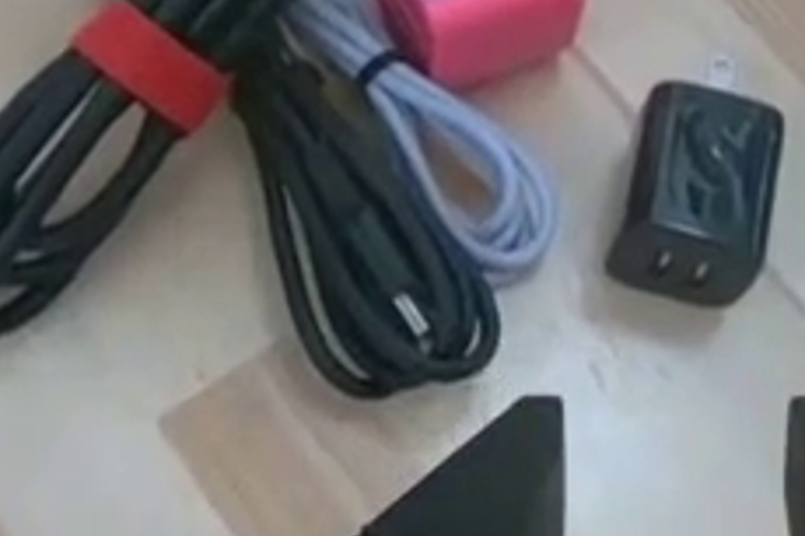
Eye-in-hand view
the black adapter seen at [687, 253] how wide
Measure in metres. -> 0.031 m.
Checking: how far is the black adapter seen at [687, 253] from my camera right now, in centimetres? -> 24.3 cm.
